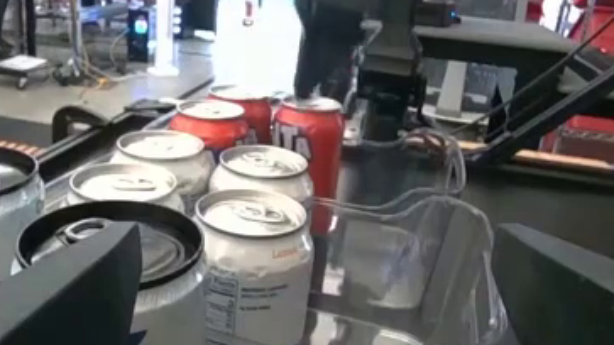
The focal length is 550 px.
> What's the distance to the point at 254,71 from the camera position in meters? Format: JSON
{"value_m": 4.430}
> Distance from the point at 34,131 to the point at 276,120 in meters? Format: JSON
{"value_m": 3.000}
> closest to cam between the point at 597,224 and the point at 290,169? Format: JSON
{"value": "point at 290,169"}
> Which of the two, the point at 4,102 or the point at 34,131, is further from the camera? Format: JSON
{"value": "point at 4,102"}
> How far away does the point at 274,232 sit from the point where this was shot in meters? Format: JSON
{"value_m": 0.253}
